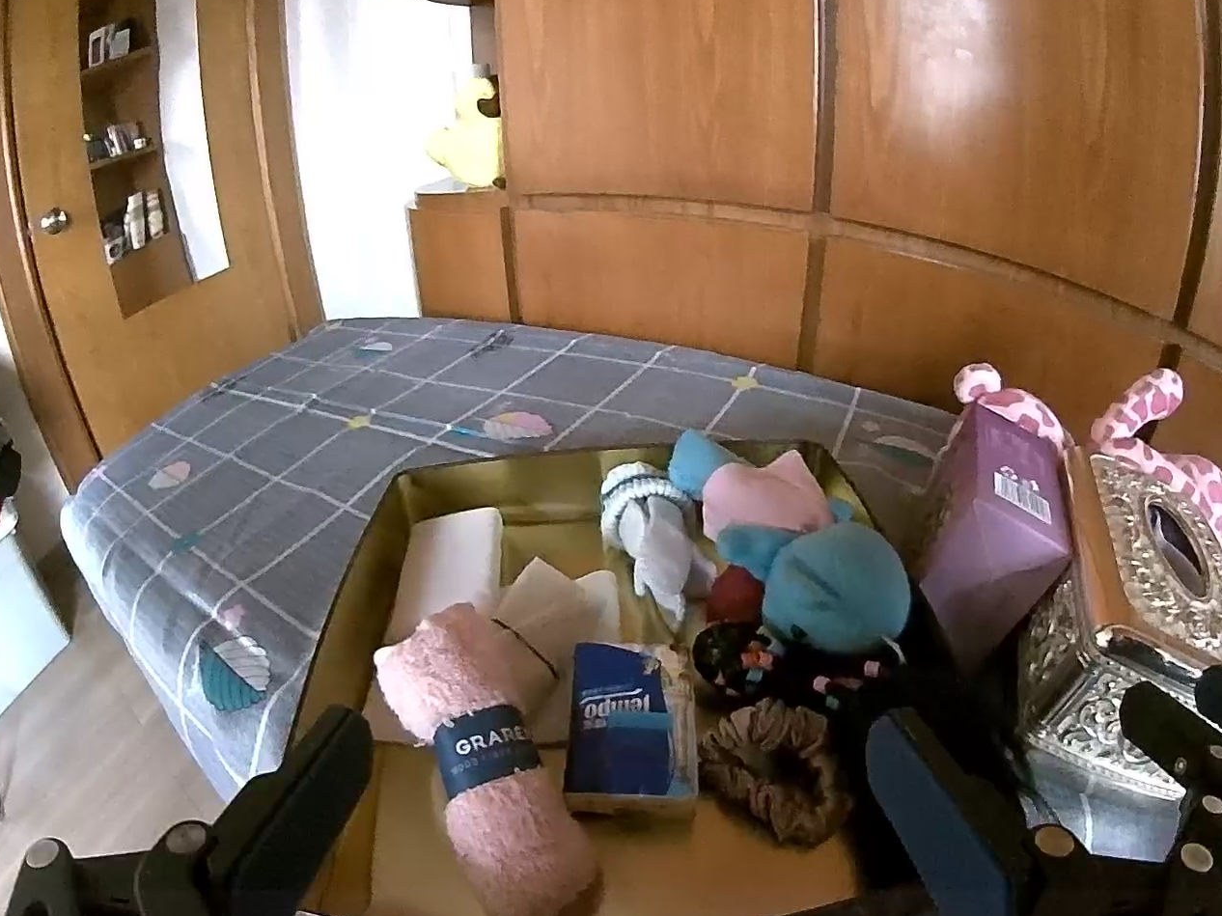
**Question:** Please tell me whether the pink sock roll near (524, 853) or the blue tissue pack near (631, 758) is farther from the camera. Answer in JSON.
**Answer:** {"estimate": "blue tissue pack"}

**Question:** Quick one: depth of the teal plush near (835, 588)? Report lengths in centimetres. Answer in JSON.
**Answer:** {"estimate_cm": 23.2}

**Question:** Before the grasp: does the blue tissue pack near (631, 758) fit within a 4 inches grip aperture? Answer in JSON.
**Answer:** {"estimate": true}

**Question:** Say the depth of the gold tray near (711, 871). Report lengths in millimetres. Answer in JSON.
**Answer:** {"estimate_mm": 212}

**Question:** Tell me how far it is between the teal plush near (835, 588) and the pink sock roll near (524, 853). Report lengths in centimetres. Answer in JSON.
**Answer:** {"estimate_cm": 15.8}

